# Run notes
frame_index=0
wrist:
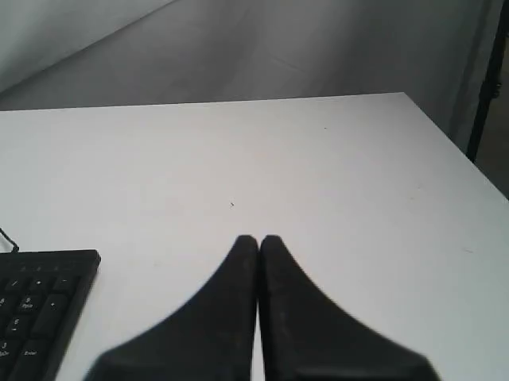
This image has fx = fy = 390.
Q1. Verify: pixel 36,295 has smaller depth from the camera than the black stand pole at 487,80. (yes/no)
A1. Yes.

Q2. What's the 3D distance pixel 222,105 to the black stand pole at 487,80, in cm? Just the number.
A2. 52

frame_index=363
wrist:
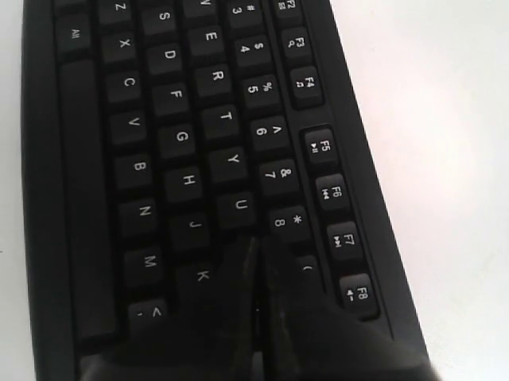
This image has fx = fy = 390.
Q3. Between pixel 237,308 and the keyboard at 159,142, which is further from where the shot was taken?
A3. keyboard at 159,142

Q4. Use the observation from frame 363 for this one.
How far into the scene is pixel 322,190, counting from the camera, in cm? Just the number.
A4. 15

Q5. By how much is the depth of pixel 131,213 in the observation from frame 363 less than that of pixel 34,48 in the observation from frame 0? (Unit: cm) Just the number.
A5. 64

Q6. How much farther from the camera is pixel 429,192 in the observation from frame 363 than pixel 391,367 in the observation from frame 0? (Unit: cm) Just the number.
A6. 12

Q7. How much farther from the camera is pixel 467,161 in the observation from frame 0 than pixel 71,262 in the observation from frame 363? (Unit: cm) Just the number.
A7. 33

